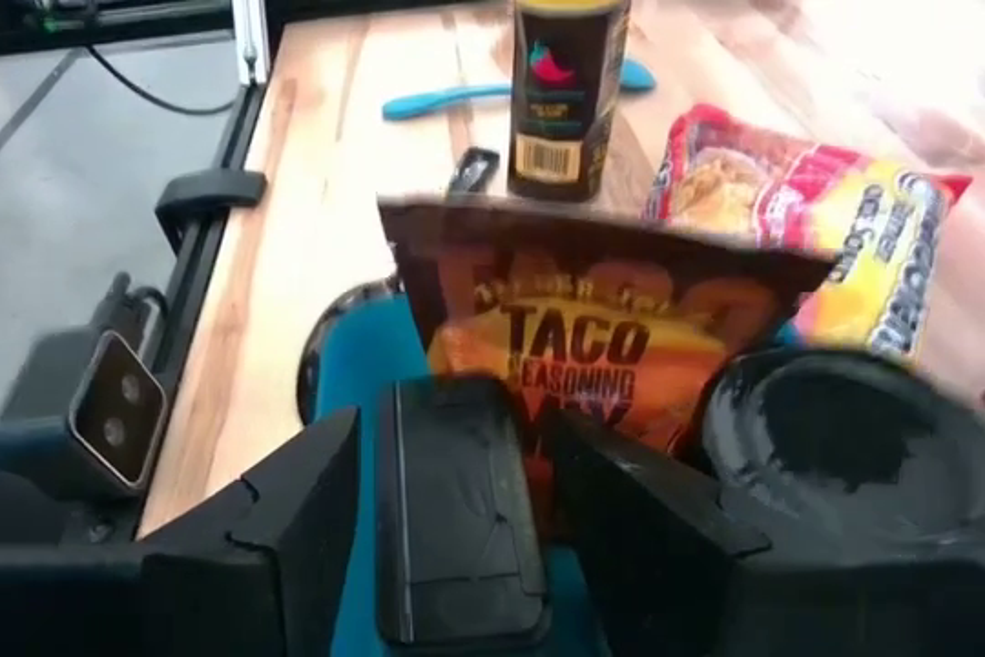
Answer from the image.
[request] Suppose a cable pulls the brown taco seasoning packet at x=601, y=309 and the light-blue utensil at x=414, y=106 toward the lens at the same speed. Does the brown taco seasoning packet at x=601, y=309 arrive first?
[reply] yes
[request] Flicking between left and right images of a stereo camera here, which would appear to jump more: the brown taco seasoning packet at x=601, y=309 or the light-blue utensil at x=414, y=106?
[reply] the brown taco seasoning packet
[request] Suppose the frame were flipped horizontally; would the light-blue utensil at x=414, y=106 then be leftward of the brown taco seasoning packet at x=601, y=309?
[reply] no
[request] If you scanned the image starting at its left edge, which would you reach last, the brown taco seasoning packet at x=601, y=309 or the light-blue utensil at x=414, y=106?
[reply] the brown taco seasoning packet
